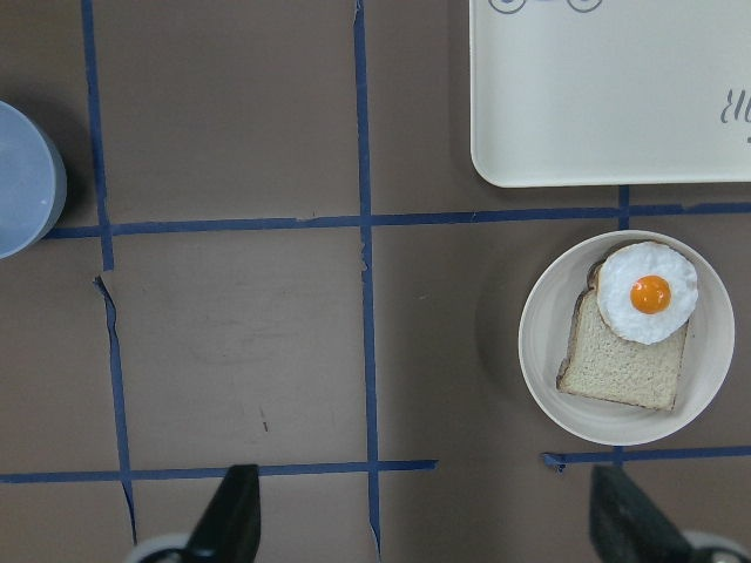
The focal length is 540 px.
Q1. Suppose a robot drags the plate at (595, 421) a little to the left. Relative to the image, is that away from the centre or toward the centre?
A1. toward the centre

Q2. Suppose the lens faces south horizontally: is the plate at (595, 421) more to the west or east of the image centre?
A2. west

